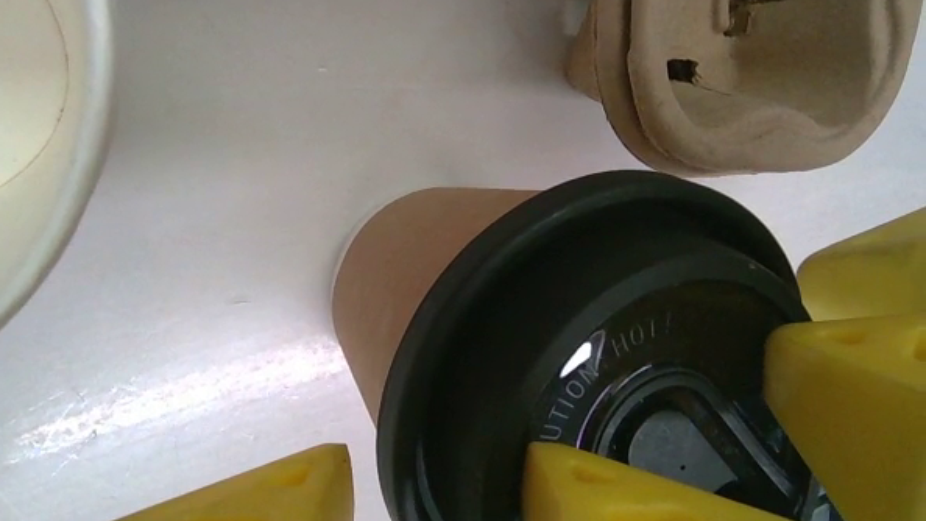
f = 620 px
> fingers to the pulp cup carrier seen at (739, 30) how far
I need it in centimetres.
18.4 cm from the fingertips.
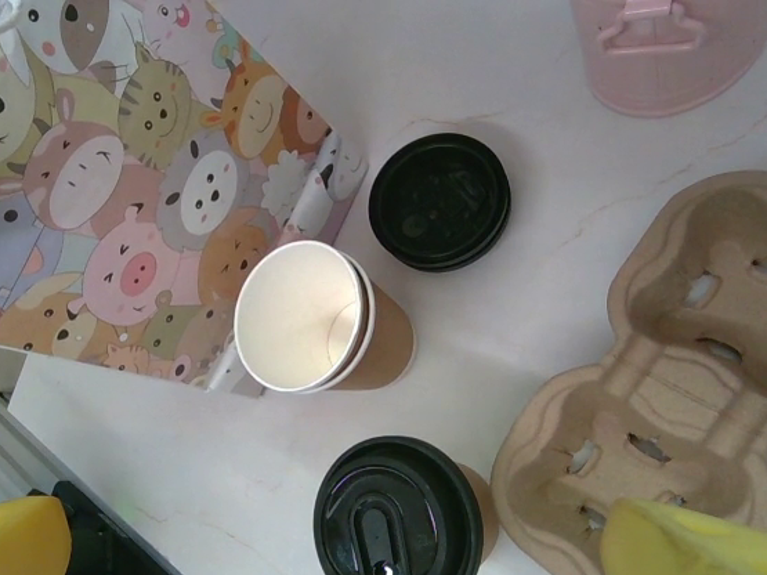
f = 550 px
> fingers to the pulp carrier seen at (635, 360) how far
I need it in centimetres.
22.6 cm from the fingertips.
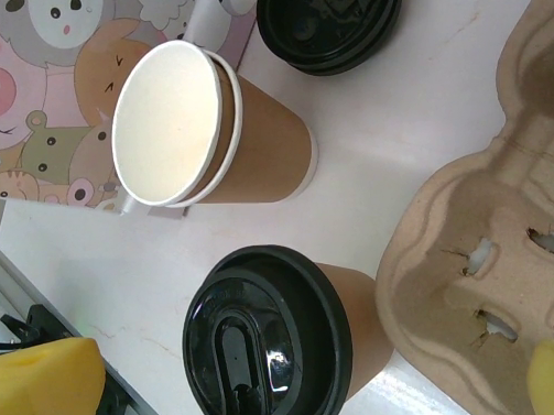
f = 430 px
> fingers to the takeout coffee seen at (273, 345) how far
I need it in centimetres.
8.2 cm from the fingertips.
